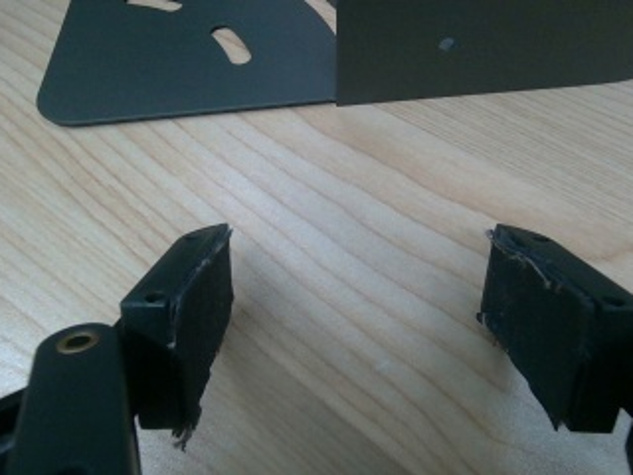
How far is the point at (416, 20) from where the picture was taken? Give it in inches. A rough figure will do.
Approximately 5 inches.
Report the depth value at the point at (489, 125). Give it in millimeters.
Approximately 136 millimeters.
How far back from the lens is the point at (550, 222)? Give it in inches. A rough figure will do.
Approximately 5 inches.
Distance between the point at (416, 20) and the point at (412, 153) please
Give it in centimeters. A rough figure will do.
Approximately 4 centimeters.
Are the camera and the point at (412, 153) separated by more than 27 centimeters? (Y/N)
N.
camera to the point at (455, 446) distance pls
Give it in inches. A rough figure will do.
Approximately 4 inches.
